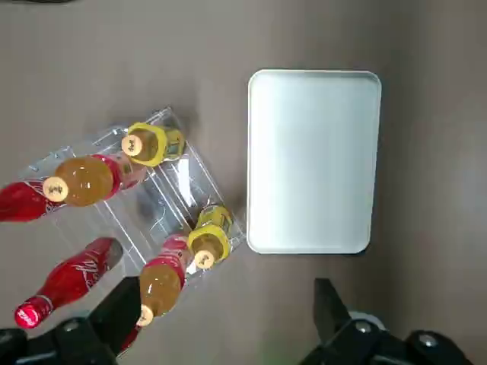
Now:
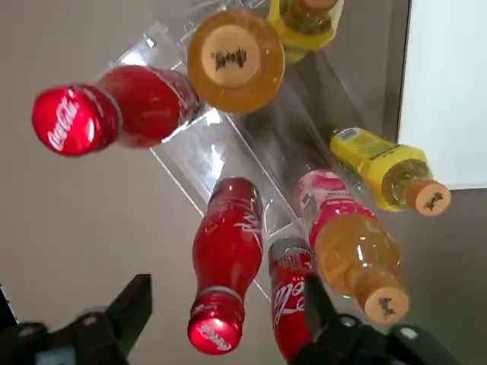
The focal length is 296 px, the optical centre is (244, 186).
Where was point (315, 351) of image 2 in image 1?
on the gripper
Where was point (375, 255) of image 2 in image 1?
[159, 290]
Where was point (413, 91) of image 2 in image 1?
[257, 183]
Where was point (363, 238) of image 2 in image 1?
[156, 279]
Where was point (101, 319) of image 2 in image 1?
on the gripper
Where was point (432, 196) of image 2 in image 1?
[204, 257]
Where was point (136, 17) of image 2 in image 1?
[71, 122]
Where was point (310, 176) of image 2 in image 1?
[170, 238]
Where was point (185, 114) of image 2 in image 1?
[52, 204]
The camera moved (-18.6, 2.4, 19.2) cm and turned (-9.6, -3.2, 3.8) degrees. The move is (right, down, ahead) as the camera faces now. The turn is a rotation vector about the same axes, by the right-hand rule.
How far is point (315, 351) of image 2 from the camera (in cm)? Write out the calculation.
Same point in image 1: it moves with the camera, so can't triangulate
Depth ≈ 7.7 cm
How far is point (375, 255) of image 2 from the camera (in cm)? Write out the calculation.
Same point in image 1: (159, 290)
Lens distortion: small
Corrected for the turn = (159, 290) rotated by (9.6, 3.2, -3.8) degrees = (185, 240)
Disparity in x = 185 - 375 = -190 px
Pixels from centre = 185 - 244 = -59 px
Depth = (focal length * move right - pixels from centre * move ahead) / disparity = (296 * (-18.6) - (-59) * 19.2) / (-190) = (-5505.6 - (-1132.8)) / (-190) = -4372.8 / (-190) = 23.0 cm
